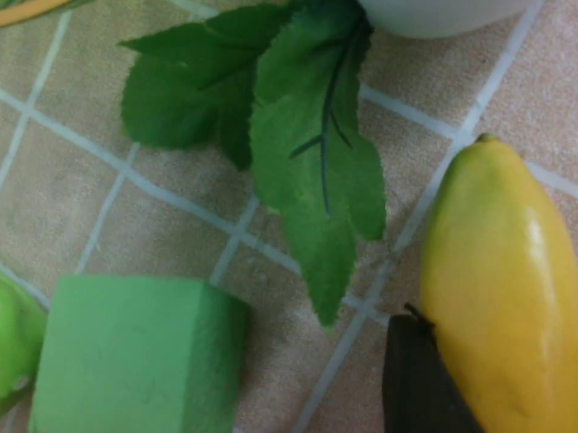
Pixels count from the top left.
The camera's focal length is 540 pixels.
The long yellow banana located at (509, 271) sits 9.4 centimeters from the camera.
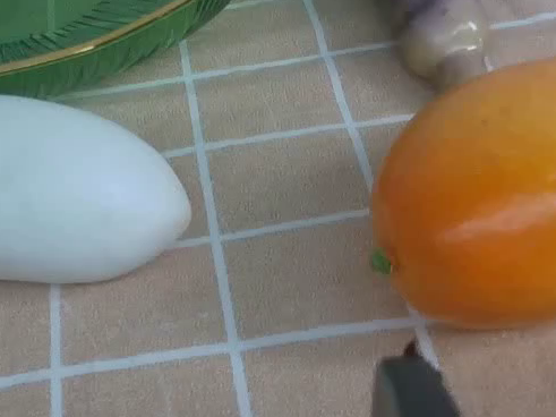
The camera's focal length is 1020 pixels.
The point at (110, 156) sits 27.3 centimeters from the camera.
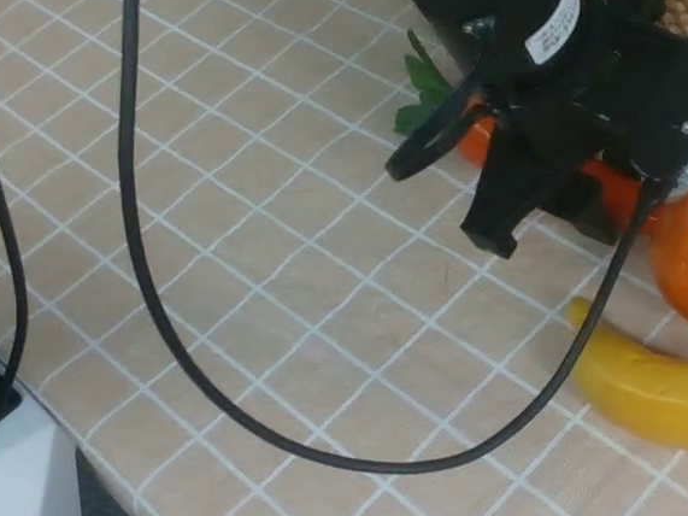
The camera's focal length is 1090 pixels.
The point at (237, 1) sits 80.1 centimeters from the camera.
